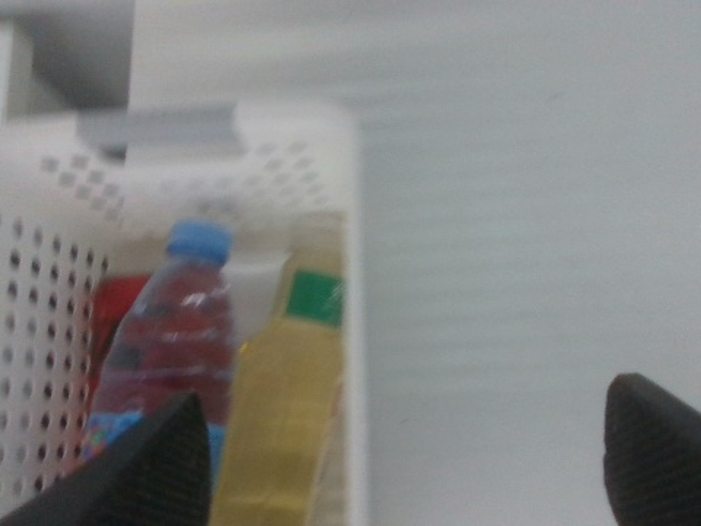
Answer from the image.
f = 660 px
What's the distance to the spot at (237, 174) from the camera position? Roughly is fine. Don't use digits. -> three hundred forty-six millimetres
What's the distance from my viewpoint to the spot at (301, 28)? Roughly is fine. Don't use digits. -> four hundred ninety-three millimetres
Which of these is closer to the viewer: the dustbin at (12, 292) or the spot at (438, 101)? -> the dustbin at (12, 292)
ok so the spot at (83, 149) and the spot at (453, 500), which one is further away from the camera in this shot -> the spot at (453, 500)
The spot at (83, 149) and the dustbin at (12, 292): distance? Roughly is fine. Don't use digits. -> eighty-three millimetres
How far does the spot at (618, 60) lie from the point of view of this shot? Roughly is fine. Don't use digits. -> four hundred forty-two millimetres
How far from the camera would you say the spot at (113, 231) is? Roughly is fine. Don't use digits. -> four hundred eleven millimetres
Estimate how far the spot at (301, 28) lies from the spot at (237, 174) in the physical scene. Roughly is fine. Don't use digits. -> one hundred ninety-six millimetres
